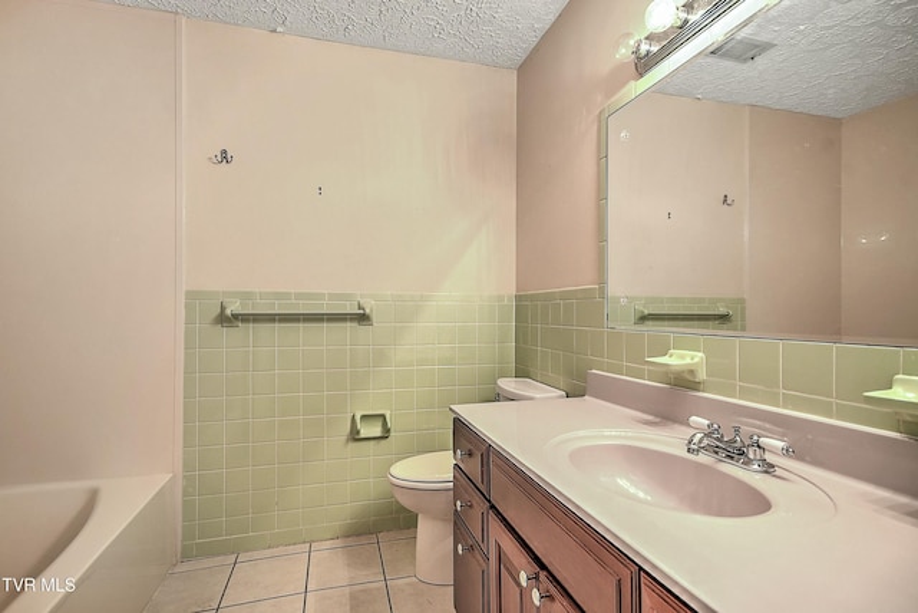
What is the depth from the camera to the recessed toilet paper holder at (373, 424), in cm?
213.1
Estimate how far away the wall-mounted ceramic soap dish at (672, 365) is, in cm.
119.0
